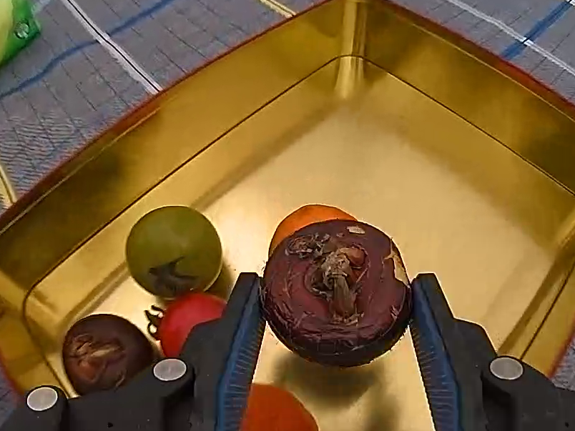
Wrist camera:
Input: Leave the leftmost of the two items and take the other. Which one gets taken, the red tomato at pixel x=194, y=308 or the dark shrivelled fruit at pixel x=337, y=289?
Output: The dark shrivelled fruit
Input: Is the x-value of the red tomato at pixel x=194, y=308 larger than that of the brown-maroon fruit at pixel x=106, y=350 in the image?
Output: Yes
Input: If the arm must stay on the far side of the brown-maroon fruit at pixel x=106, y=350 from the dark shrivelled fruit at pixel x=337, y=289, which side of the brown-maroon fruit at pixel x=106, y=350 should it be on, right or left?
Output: Left
